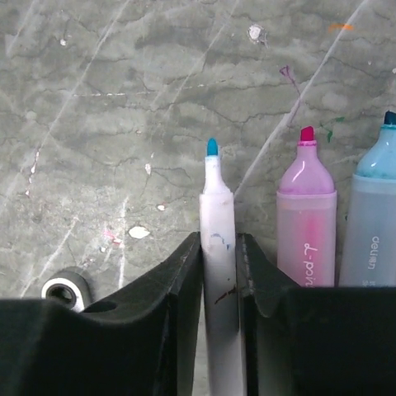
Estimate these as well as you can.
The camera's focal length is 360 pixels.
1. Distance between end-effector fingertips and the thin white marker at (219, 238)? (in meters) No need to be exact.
Close to 0.01 meters.
